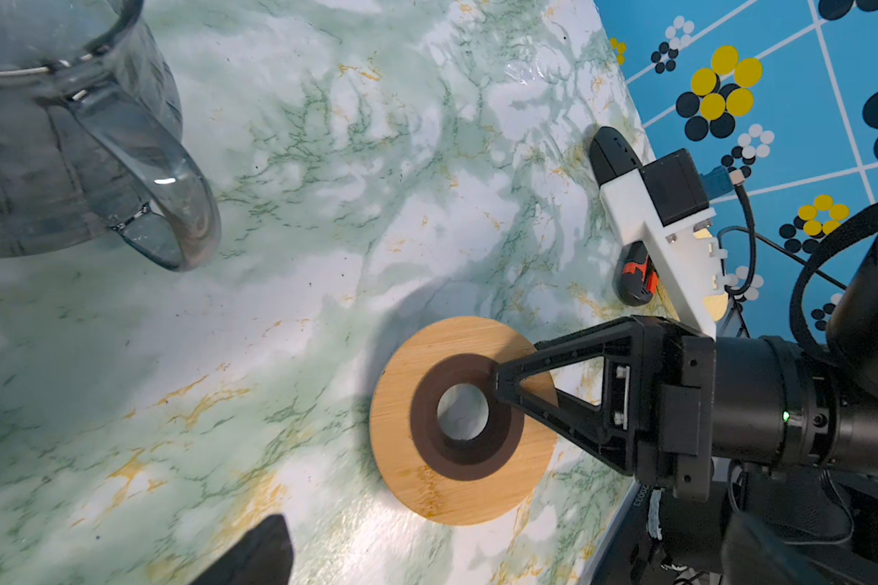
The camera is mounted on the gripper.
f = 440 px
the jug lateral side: left
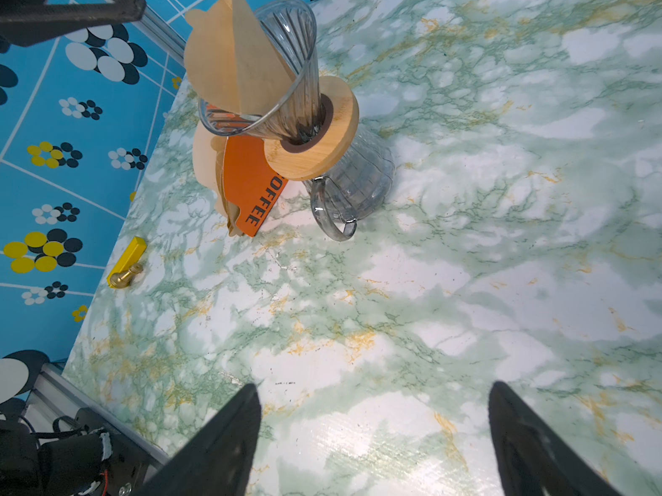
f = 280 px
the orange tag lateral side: left
